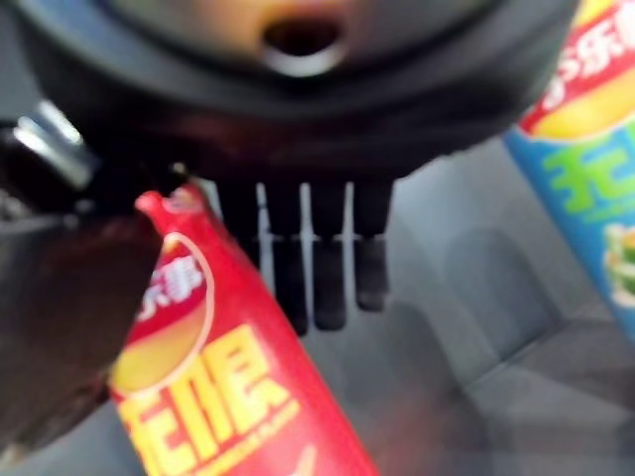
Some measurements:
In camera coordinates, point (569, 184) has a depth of 5.0 inches.
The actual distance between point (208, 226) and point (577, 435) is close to 8.6 inches.
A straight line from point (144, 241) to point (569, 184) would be 6.2 inches long.
